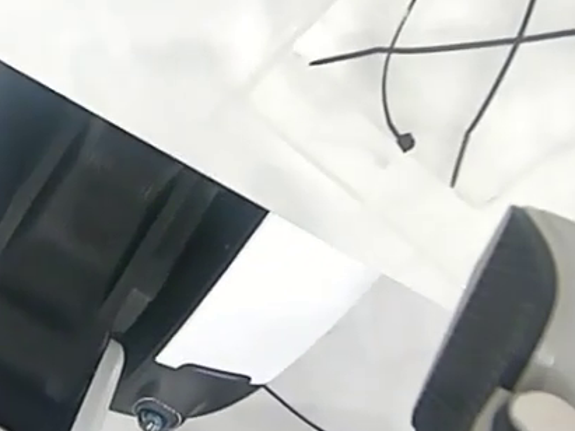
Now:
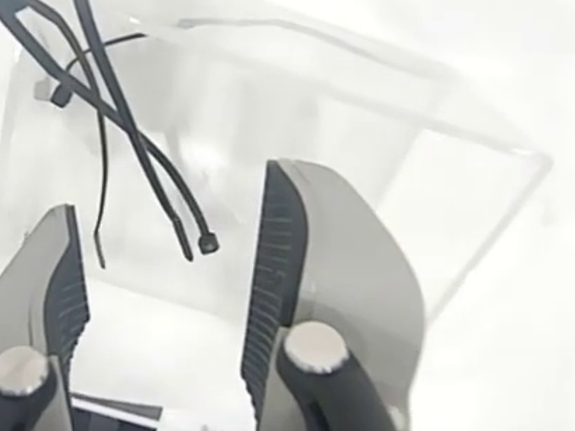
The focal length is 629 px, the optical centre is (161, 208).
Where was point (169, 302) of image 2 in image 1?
[379, 130]
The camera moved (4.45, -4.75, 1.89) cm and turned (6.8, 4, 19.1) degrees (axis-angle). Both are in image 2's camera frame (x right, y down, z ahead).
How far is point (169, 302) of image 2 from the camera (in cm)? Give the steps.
Match in image 1: (379, 130)
Lens distortion: small
Without the rotation = (379, 130) rotated by (-6.8, -4, -19.1) degrees = (305, 147)
Parallax in y = 147 - 302 = -155 px
Pixels from centre = 147 - 208 = -61 px
Depth = (focal length * move down - pixels from centre * move ahead) / parallax = (629 * (-4.75) - (-61) * 1.89) / (-155) = (-2987.75 - (-115.29)) / (-155) = -2872.46 / (-155) = 18.5 cm
